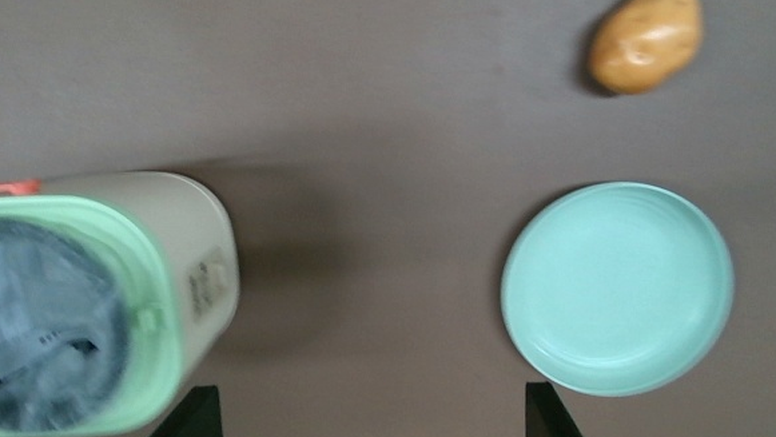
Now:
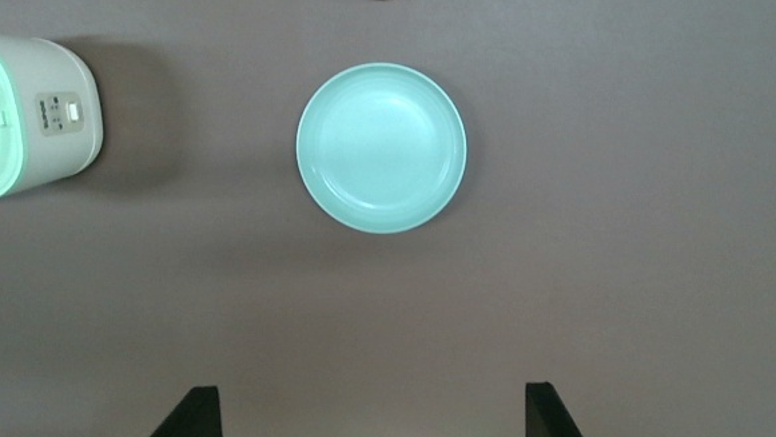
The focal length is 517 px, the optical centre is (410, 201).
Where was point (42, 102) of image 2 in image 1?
[191, 278]
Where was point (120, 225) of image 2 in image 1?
[256, 392]
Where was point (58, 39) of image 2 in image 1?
[177, 166]
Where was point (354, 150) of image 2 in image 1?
[575, 291]
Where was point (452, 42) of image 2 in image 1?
[706, 147]
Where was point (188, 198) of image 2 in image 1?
[347, 356]
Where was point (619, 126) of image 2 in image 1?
out of view
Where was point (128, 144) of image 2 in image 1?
[269, 293]
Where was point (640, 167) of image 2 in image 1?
out of view
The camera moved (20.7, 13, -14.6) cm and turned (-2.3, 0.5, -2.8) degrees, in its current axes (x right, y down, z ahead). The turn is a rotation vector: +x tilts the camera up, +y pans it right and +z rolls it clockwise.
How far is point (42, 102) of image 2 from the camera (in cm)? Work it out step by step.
In image 1: (191, 278)
Lens distortion: small
With the camera's turn undone = (191, 278) rotated by (2.3, -0.5, 2.8) degrees = (184, 246)
Disparity in y = 246 − 102 = 144 px
Pixels from centre = 246 − 201 = 45 px
Depth = (focal length × move down − pixels from centre × move ahead) ÷ disparity = (517 × 13 − 45 × (-14.6)) ÷ 144 = (6721 − (-657)) ÷ 144 = 7378 ÷ 144 = 51.2 cm
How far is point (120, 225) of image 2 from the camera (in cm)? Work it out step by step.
In image 1: (256, 392)
Lens distortion: small
With the camera's turn undone = (256, 392) rotated by (2.3, -0.5, 2.8) degrees = (245, 362)
Disparity in y = 362 − 225 = 137 px
Pixels from centre = 362 − 201 = 161 px
Depth = (focal length × move down − pixels from centre × move ahead) ÷ disparity = (517 × 13 − 161 × (-14.6)) ÷ 137 = (6721 − (-2350.6)) ÷ 137 = 9071.6 ÷ 137 = 66.2 cm
